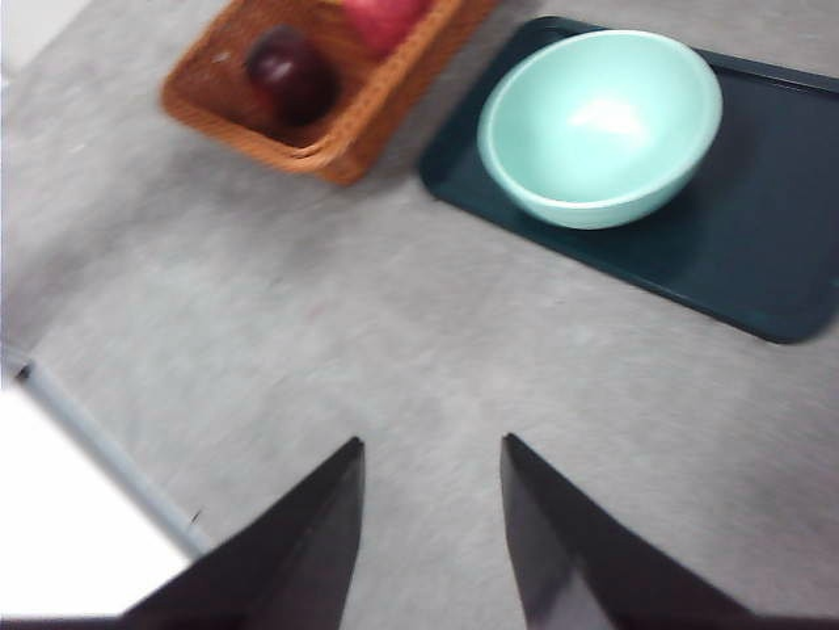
Depth reading at the teal bowl at pixel (598, 127)? [inches] Number only.
14.7
Which is further off, the dark tray at pixel (743, 248) or the basket at pixel (207, 95)?
basket
Determine the physical width of the teal bowl at pixel (598, 127). [inches] Number only.
4.9
